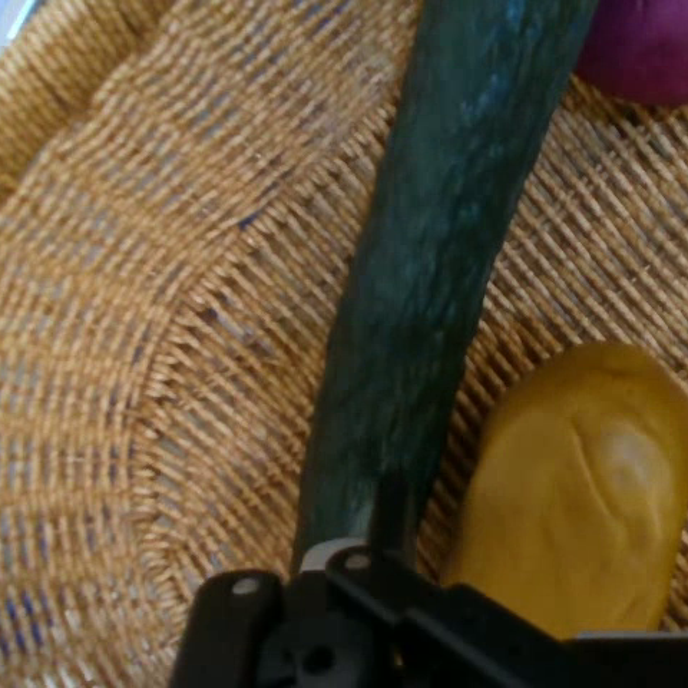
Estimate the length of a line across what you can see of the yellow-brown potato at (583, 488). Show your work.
Physical size: about 4.6 cm
Endpoints: (478, 459), (685, 517)
Apparent size = sqrt((685 - 478)^2 + (517 - 459)^2) = 215 px
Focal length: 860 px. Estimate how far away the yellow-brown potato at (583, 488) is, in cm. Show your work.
Distance = focal length * physical size / apparent size = 860 * 4.6 / 215 = 18.4 cm
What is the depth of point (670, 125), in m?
0.242
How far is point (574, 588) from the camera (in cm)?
18.2
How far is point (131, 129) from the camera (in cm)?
23.3
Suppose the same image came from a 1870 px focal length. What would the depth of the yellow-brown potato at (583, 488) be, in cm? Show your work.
Distance = focal length * physical size / apparent size = 1870 * 4.6 / 215 = 40.0 cm
